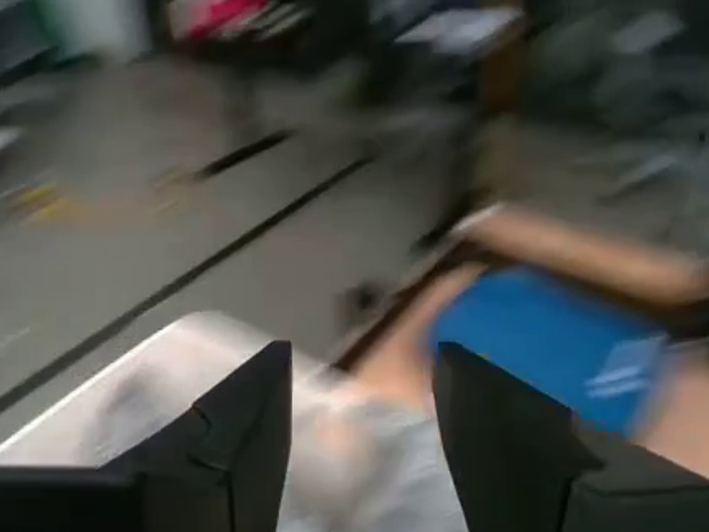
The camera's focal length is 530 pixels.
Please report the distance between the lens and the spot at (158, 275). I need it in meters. It's roughly 2.077 m from the lens.
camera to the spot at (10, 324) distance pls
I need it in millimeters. I'd say 1829 mm.
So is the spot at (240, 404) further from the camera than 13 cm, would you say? No
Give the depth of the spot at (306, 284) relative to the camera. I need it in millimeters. Looks like 2053 mm.
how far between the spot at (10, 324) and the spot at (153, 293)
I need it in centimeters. About 51.7 cm.
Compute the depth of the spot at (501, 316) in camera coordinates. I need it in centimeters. It's roughly 70.0 cm from the lens.
